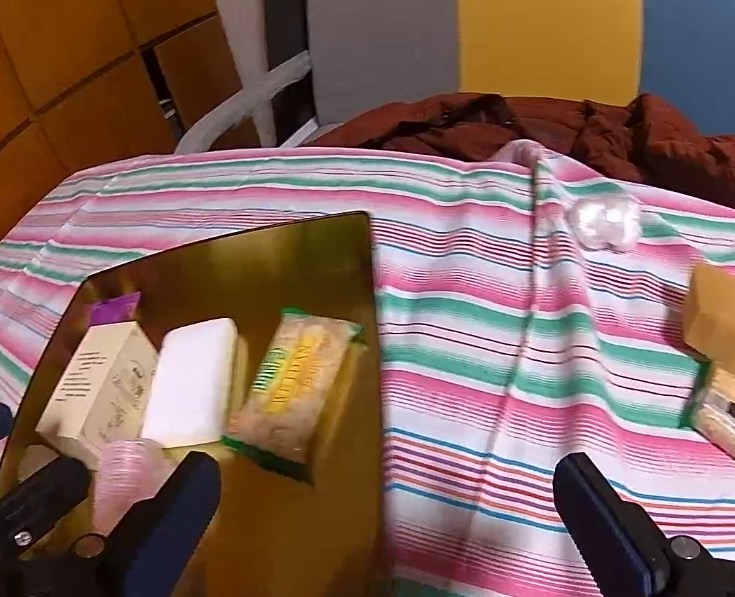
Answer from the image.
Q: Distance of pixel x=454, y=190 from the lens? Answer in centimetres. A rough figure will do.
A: 40 cm
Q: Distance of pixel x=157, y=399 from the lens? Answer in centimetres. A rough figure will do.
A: 26 cm
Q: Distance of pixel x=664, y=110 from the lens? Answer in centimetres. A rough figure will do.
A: 54 cm
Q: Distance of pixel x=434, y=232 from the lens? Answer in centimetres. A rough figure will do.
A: 36 cm
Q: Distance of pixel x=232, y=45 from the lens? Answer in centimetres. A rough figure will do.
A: 131 cm
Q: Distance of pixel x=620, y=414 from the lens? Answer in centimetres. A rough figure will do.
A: 22 cm
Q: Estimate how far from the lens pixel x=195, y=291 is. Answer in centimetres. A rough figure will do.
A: 35 cm
